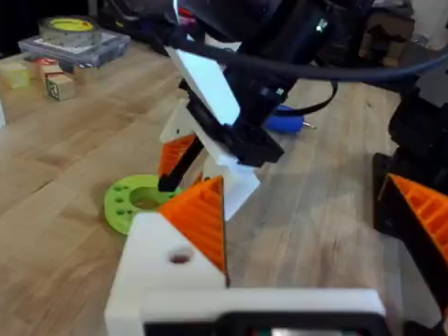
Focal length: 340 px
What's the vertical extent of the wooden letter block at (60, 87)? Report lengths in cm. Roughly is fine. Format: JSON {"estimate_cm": 3}
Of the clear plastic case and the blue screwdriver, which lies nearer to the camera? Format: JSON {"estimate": "blue screwdriver"}
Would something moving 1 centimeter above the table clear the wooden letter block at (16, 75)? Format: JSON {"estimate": false}
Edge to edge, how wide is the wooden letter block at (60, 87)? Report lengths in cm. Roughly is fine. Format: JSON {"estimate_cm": 4}
